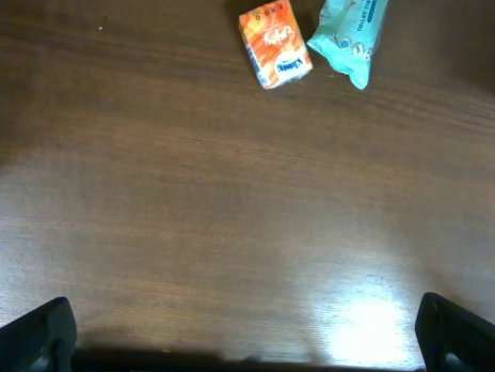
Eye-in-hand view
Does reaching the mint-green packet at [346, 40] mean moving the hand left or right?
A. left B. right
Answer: B
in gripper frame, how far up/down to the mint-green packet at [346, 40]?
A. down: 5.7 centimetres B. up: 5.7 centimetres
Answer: B
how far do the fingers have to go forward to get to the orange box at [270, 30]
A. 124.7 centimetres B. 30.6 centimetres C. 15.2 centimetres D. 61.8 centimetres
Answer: B
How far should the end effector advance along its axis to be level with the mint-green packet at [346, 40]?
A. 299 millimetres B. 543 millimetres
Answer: A
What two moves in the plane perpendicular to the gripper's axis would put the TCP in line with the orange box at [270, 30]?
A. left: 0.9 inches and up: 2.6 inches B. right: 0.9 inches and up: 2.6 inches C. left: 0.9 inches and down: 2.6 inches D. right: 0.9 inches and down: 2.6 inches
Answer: B
